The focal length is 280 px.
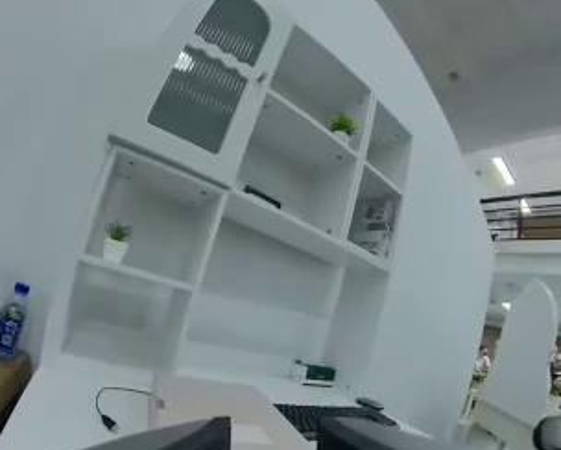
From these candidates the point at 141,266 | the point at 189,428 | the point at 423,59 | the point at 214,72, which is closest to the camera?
the point at 189,428

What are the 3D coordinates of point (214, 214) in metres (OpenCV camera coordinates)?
(-0.157, -0.027, 0.667)

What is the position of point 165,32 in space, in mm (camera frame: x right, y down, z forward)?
(-276, -485, 616)

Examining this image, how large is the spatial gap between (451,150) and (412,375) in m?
1.579

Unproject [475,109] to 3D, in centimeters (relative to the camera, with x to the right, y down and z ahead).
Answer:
(354.2, -226.8, 454.5)

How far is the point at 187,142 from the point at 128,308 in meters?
0.543

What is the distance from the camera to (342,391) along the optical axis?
944 mm

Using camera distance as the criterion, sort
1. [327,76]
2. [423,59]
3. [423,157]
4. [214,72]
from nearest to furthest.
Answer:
[214,72] < [327,76] < [423,157] < [423,59]

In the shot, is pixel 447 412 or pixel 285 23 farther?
pixel 447 412

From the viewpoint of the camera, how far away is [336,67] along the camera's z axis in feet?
3.237

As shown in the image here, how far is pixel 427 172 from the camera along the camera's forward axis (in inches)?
63.16

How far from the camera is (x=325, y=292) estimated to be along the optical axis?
1.176 m

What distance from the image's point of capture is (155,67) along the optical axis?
60.1cm

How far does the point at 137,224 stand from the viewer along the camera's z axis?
0.791m

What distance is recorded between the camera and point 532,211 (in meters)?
3.669

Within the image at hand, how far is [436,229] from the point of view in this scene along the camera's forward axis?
5.271 feet

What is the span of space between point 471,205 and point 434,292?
914mm

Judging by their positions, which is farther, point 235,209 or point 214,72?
point 235,209

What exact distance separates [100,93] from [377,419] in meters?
1.324

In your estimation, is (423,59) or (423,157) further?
(423,59)

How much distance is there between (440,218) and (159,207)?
1.598m

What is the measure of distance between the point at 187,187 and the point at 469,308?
2208 millimetres

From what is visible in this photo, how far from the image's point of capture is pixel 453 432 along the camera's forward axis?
1744mm
